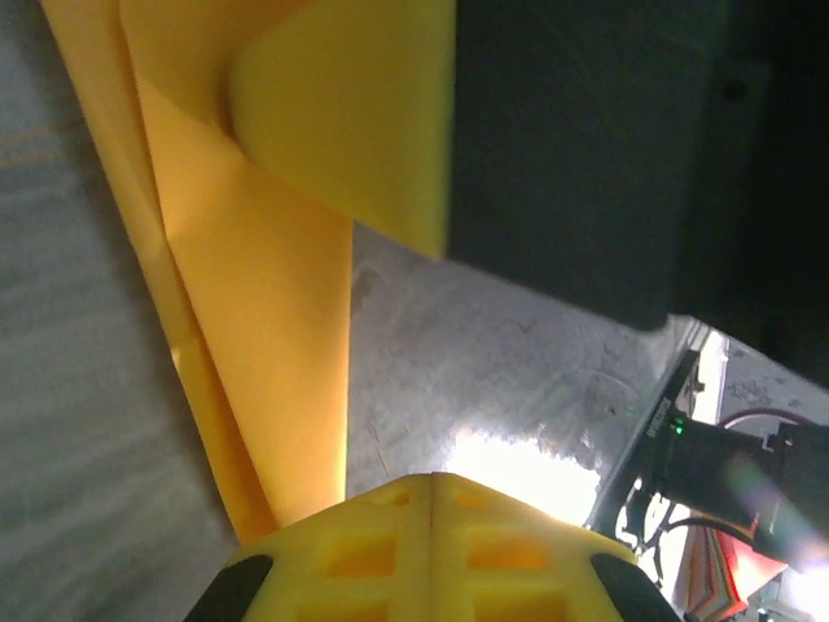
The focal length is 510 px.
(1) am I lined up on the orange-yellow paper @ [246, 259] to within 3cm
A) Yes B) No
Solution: B)
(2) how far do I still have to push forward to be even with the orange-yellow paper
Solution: 1cm.
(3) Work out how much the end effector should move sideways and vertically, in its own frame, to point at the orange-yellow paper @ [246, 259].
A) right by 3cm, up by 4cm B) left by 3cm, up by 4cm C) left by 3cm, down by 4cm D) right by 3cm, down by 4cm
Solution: B)
